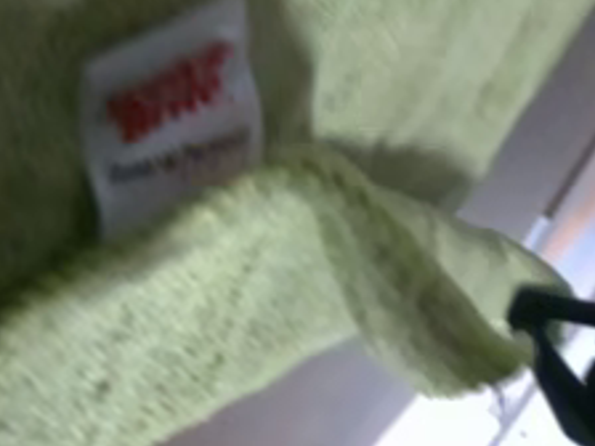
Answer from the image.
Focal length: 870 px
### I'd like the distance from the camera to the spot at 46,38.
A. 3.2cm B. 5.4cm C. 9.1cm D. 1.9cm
C. 9.1cm

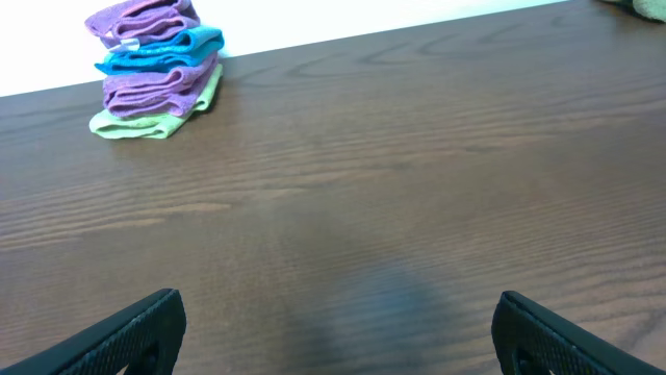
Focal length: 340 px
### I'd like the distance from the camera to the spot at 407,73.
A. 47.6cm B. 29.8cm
A. 47.6cm

